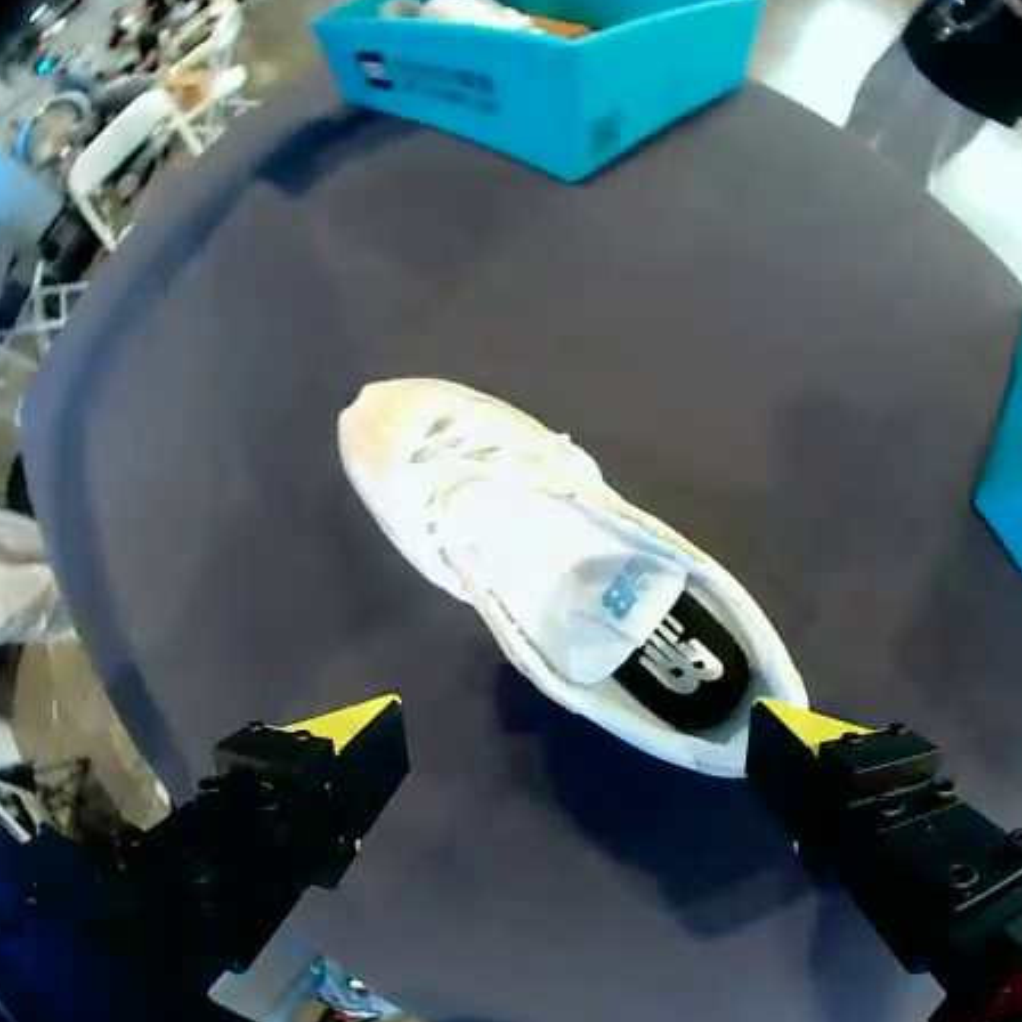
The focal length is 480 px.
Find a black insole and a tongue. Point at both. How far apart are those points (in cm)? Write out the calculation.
Black insole: pixel (687, 676), depth ~ 23.7 cm
Tongue: pixel (585, 596), depth ~ 18.9 cm
Difference across the image ~ 7.3 cm
Depth difference = 23.7 - 18.9 = 4.8 cm
Total distance = sqrt(difference across the image**2 + depth difference**2) = sqrt(7.3**2 + 4.8**2) = 8.7 cm
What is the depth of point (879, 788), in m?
0.064
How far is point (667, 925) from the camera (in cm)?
25.4
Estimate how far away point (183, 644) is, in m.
0.280
